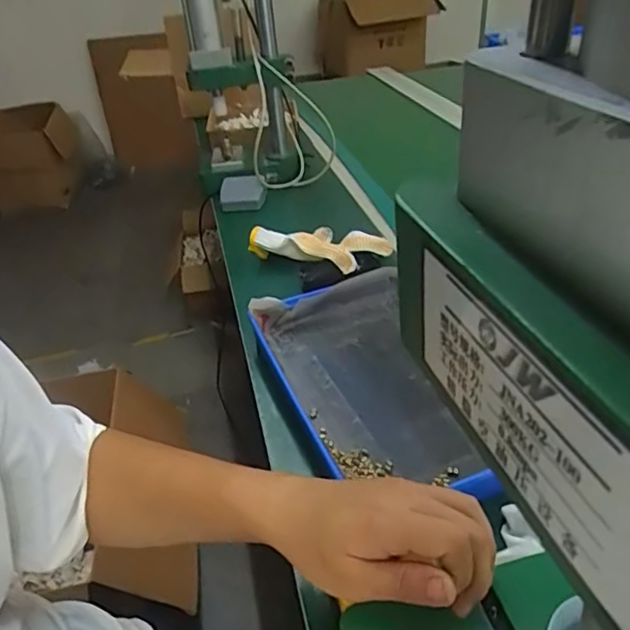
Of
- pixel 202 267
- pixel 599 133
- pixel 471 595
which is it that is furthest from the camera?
pixel 202 267

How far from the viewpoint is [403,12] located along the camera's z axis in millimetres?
2415

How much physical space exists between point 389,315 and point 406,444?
0.707 feet

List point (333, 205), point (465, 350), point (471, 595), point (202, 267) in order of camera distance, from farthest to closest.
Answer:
point (202, 267), point (333, 205), point (471, 595), point (465, 350)

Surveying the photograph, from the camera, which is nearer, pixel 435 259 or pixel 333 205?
pixel 435 259

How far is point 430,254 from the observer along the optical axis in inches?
5.03

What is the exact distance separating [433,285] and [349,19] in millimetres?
2744

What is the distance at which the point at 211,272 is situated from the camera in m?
1.84

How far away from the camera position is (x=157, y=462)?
1.437 feet

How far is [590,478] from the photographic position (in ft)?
0.29

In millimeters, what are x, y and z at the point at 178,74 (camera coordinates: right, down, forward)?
(-345, -608, 1424)

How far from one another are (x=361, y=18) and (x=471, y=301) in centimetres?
268.1

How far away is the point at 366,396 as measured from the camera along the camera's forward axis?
578 mm

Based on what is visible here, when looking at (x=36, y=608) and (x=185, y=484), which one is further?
(x=36, y=608)

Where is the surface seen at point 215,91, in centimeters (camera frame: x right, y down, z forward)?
(-17.9, -40.2, 100.9)

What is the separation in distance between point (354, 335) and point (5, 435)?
1.310 feet

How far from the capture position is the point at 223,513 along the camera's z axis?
38.4cm

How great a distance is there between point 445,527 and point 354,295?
0.42m

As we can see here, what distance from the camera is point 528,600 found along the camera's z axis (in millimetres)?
342

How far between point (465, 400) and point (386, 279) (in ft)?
1.93

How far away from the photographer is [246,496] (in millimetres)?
375

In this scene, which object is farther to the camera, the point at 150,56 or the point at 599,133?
the point at 150,56

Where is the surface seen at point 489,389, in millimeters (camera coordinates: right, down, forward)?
(36, 15, 115)
